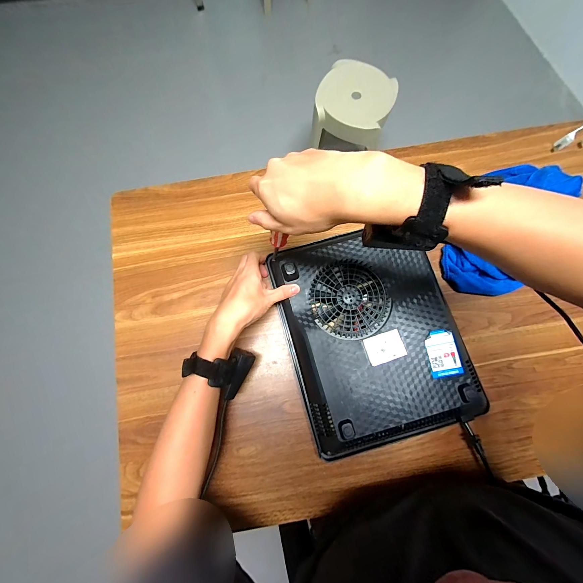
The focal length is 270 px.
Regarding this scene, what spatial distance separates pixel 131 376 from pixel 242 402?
191 millimetres

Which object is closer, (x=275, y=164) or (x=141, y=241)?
(x=275, y=164)

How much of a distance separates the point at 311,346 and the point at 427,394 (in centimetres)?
18.0

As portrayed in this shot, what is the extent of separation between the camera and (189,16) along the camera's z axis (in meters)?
1.627

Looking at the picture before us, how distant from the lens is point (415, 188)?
0.679 feet

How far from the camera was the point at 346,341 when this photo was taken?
403mm

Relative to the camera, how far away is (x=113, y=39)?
183.1 centimetres

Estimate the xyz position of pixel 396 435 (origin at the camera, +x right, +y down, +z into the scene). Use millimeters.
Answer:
(163, 225, 415)

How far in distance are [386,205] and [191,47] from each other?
2314 millimetres

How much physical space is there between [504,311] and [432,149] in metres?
0.327

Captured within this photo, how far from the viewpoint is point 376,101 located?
89.4 centimetres

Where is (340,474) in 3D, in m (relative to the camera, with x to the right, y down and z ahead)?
(0.076, 0.285, 0.416)

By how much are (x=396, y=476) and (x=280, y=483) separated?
0.180 meters

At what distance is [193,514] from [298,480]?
17.6cm

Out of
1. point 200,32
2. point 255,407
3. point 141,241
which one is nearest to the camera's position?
point 255,407

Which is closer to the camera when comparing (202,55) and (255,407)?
(255,407)

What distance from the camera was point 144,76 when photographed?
2.002 m

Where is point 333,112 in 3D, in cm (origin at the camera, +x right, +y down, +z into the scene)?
(13.9, -59.3, 88.3)

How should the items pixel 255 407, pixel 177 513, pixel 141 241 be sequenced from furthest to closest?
pixel 141 241
pixel 255 407
pixel 177 513

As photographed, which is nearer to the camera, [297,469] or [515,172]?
[297,469]

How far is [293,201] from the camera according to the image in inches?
9.65

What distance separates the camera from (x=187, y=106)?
214.7cm

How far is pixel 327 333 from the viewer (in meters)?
0.408
